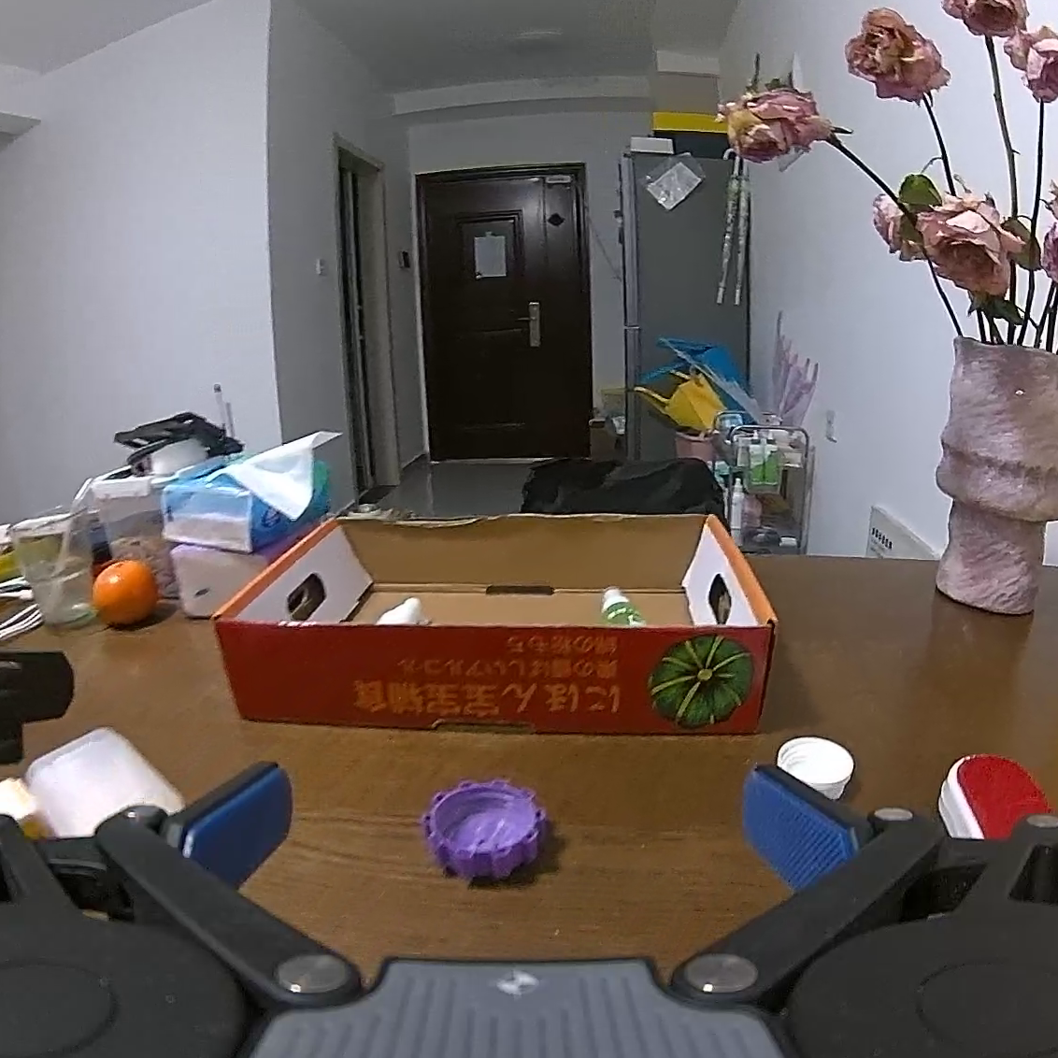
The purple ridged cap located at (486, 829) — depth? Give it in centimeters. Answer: 30.7
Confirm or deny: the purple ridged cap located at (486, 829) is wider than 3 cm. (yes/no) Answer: Yes
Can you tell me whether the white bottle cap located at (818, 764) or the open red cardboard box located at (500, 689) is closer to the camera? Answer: white bottle cap
